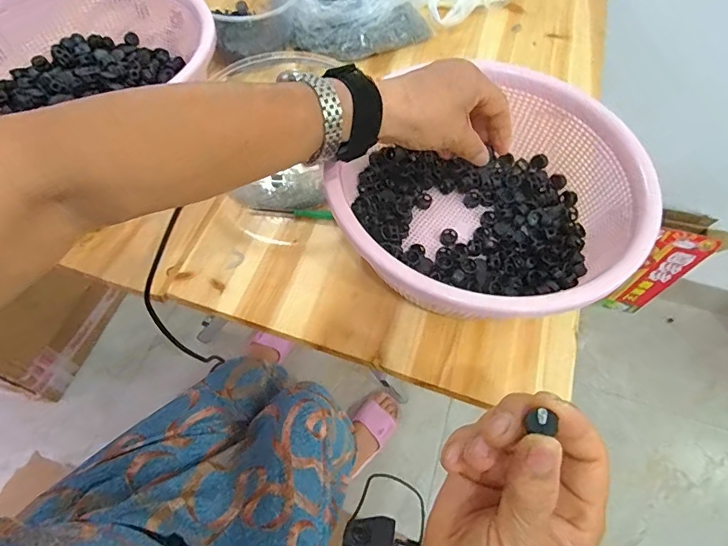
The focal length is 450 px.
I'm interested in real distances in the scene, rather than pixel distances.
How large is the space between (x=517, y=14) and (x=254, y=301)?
0.603 m

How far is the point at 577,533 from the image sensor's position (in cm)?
21.1

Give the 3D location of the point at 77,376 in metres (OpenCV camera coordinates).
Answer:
(-0.769, 0.279, 1.183)

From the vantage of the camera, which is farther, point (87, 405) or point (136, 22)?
point (87, 405)

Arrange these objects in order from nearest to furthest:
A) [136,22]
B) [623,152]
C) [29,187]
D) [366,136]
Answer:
[29,187], [366,136], [623,152], [136,22]

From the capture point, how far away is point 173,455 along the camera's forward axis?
0.561 m

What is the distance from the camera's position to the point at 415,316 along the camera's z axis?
0.430m

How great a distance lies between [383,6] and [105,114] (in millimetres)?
484

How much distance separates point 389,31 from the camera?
0.630 m

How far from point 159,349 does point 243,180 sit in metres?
1.082

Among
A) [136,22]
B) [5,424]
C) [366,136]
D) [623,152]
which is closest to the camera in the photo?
[366,136]

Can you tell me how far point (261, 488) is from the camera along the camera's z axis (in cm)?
55.3

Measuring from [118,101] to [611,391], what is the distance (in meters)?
1.312

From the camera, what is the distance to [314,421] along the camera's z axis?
25.20 inches

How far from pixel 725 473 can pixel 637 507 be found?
0.237 meters

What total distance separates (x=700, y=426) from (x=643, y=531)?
0.316 metres

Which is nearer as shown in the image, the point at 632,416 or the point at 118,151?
the point at 118,151

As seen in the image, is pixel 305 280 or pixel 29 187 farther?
pixel 305 280

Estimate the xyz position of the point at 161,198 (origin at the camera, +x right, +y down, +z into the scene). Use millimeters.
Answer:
(-127, -46, 279)

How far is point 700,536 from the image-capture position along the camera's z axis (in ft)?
3.437

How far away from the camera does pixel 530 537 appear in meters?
0.199

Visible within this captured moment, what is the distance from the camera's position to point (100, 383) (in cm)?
117.7

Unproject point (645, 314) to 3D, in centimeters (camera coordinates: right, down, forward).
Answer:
(80.4, 12.0, 131.4)
